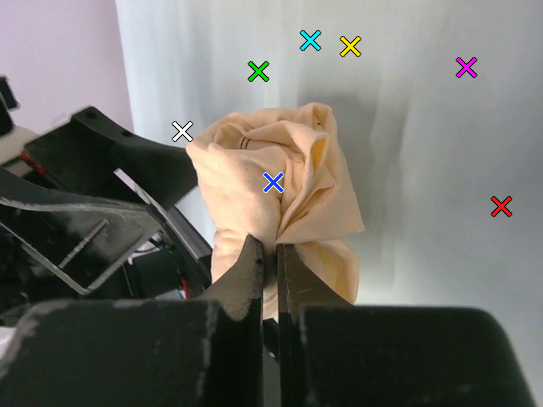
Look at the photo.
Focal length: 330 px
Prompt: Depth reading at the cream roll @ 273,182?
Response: Roughly 134 mm

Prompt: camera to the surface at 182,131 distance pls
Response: Roughly 357 mm

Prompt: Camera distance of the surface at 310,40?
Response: Roughly 164 mm

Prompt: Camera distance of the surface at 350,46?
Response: Roughly 144 mm

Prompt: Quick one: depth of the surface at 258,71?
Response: Roughly 209 mm

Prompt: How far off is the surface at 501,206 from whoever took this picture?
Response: Roughly 106 mm

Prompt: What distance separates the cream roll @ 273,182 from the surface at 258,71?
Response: Roughly 108 mm

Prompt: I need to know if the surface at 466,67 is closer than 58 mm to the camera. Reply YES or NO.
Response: NO

